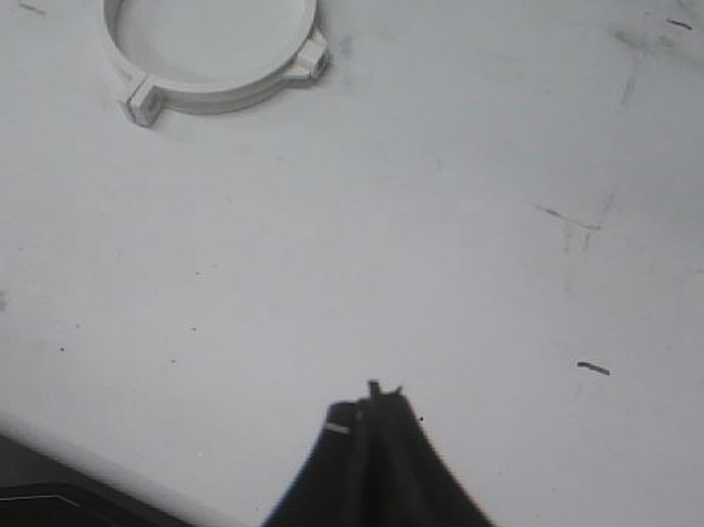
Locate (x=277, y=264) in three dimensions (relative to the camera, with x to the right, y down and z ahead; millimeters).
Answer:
(-38, 1, 373)

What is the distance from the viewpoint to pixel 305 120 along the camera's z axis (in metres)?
0.40

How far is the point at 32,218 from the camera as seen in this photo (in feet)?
1.24

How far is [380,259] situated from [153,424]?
0.443 ft

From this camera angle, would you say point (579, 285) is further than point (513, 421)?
Yes

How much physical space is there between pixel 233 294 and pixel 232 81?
0.11m

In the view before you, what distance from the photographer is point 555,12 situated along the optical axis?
1.412ft

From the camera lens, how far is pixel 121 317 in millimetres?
362

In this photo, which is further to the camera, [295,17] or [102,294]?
[295,17]

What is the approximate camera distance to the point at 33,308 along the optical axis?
1.189 feet

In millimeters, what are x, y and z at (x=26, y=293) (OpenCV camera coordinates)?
(-160, 15, 365)

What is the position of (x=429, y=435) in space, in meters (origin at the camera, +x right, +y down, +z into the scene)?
(0.036, 0.080, 0.345)

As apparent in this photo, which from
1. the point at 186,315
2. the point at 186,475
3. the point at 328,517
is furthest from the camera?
the point at 186,315

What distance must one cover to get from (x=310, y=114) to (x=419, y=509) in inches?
13.51

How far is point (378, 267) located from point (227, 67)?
145mm

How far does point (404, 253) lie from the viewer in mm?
377

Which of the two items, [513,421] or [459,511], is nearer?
[459,511]

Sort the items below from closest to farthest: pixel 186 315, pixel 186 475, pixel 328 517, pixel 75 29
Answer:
pixel 328 517, pixel 186 475, pixel 186 315, pixel 75 29

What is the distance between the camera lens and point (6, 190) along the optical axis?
38.4cm

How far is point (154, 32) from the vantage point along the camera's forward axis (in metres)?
0.42

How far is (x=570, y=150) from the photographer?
1.309 feet

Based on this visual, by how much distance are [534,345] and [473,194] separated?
0.281ft
